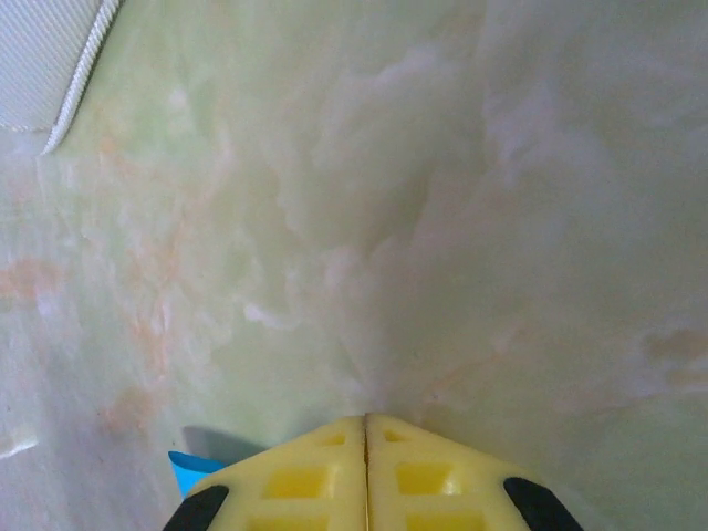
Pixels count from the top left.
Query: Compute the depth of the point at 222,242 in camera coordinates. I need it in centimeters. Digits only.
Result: 11.9
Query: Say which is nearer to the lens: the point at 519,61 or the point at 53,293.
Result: point at 519,61
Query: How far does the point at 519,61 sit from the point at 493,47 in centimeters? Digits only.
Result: 0.5
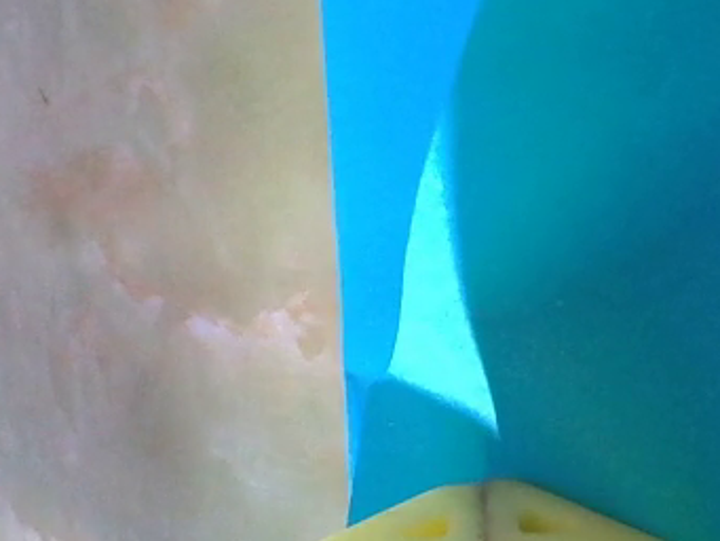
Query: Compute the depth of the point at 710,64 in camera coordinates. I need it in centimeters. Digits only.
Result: 6.2
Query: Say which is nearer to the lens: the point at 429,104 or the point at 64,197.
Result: point at 429,104
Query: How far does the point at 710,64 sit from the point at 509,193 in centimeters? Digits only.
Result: 2.5
